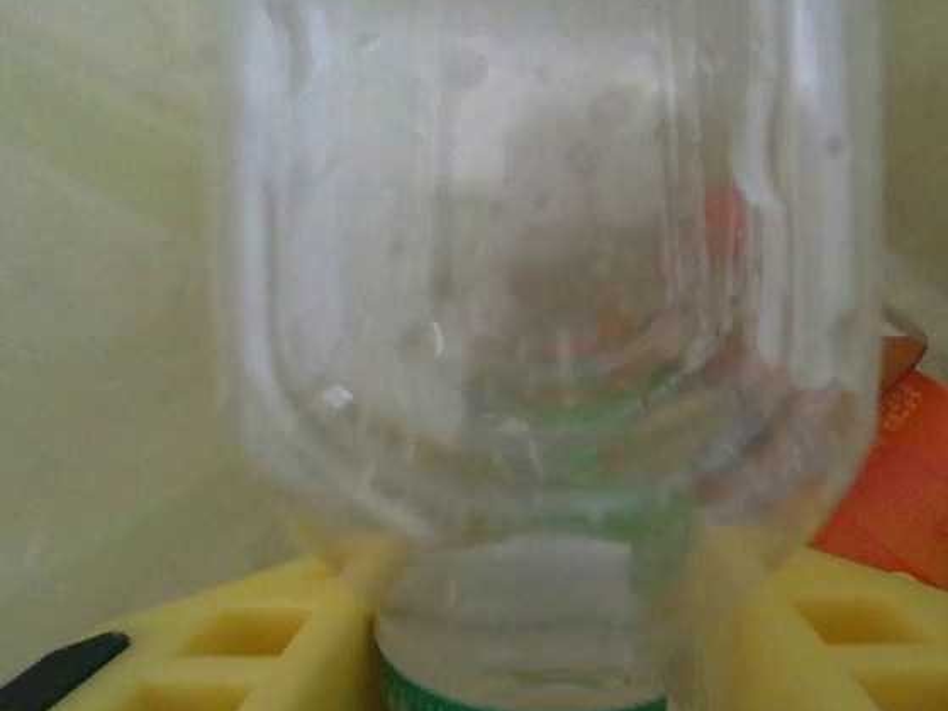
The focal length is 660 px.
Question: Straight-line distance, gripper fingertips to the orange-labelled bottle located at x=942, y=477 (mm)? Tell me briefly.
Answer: 170 millimeters.

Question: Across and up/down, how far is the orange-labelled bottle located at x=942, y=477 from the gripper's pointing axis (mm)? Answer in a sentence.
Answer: Move 125 millimeters right and 65 millimeters down.

